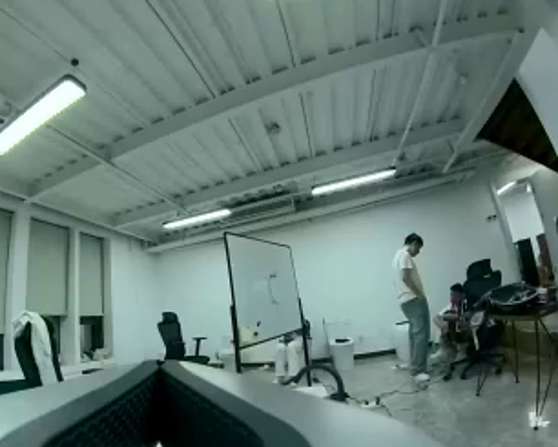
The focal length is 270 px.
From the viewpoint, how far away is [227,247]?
207.2 cm

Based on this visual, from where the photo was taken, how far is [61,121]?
5.951 feet

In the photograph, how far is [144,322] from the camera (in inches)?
176.77

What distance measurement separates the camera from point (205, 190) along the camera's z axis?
12.816ft

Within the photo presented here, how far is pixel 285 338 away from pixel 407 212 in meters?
2.93

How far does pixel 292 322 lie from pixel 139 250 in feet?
11.74

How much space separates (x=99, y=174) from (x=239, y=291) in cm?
227.5

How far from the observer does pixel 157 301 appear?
497.2 cm

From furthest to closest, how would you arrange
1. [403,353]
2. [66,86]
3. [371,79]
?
[403,353]
[371,79]
[66,86]

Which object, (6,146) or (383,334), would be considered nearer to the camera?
(6,146)

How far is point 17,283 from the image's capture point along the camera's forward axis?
2.22 m

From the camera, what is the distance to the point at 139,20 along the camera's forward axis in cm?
135.5

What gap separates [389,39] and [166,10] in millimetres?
1699

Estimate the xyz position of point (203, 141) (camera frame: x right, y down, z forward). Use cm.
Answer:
(-76.5, -89.0, 282.2)

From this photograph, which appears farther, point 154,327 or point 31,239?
point 154,327

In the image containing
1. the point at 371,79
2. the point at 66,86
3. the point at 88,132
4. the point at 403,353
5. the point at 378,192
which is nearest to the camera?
the point at 66,86

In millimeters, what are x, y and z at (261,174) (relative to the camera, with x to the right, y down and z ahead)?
(-219, -672, 3823)

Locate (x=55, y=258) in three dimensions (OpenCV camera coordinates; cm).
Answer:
(-309.2, 50.6, 298.9)

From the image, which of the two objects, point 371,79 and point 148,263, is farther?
point 148,263

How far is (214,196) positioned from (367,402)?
3097 mm

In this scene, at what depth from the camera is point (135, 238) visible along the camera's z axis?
4812mm

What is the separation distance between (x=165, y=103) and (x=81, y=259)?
10.000ft

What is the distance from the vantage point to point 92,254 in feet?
12.42
